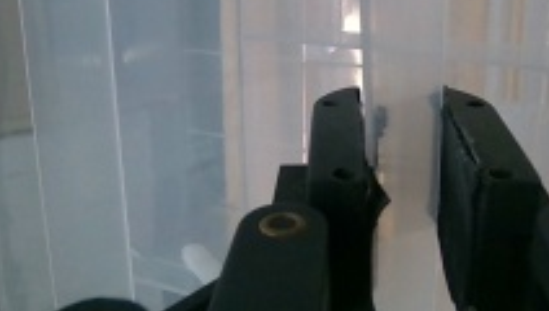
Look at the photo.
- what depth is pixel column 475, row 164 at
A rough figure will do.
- Maybe 0.08 meters.
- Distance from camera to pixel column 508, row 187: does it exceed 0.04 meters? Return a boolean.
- True
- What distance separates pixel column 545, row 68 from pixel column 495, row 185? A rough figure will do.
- It comes to 0.19 meters.
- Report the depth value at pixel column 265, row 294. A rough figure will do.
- Its depth is about 0.06 meters.
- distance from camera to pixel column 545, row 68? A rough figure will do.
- It's roughly 0.23 meters from the lens.
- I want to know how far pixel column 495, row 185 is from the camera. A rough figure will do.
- Roughly 0.07 meters.
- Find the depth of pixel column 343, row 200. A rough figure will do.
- Roughly 0.08 meters from the viewpoint.
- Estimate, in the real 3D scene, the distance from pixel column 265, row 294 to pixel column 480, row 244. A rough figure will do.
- That's roughly 0.03 meters.
